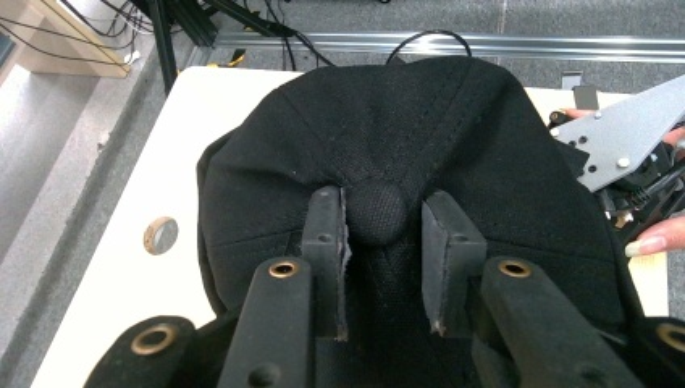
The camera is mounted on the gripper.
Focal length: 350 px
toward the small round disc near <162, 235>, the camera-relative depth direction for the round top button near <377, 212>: farther
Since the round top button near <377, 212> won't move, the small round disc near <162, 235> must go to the right in the image to meet it.
